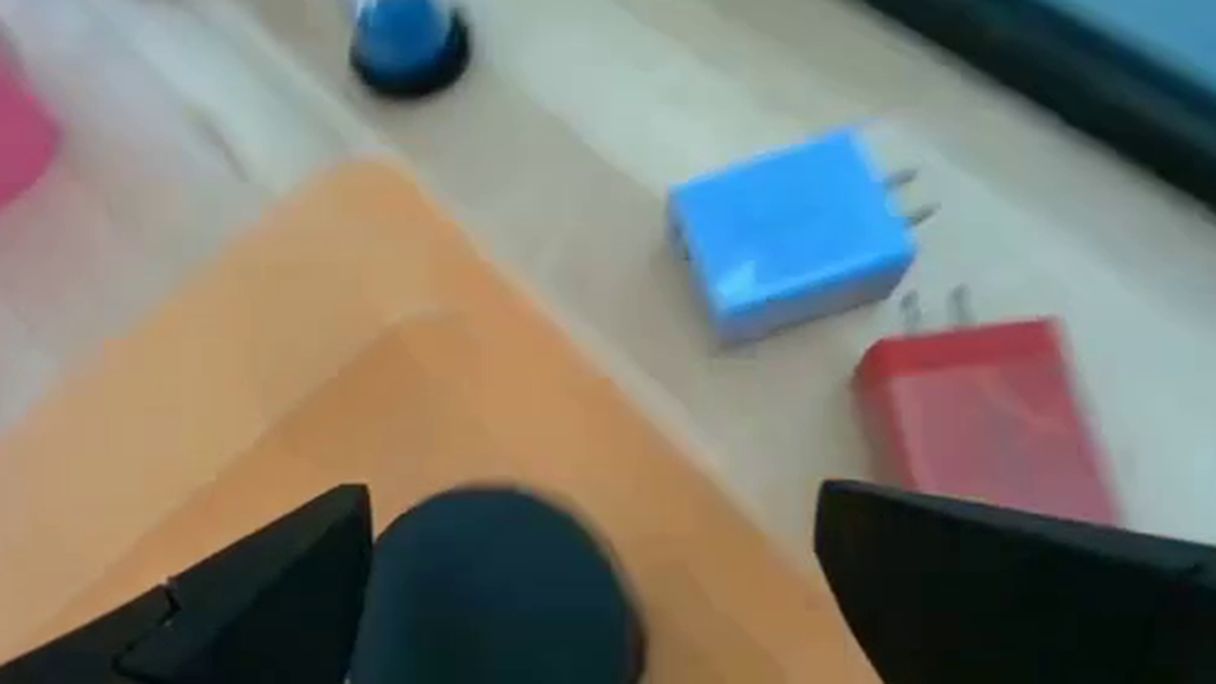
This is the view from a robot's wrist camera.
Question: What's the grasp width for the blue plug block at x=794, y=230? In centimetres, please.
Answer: approximately 5.8 centimetres

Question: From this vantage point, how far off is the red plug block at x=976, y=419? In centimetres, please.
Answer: approximately 19.3 centimetres

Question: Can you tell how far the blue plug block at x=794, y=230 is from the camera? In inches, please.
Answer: approximately 8.6 inches

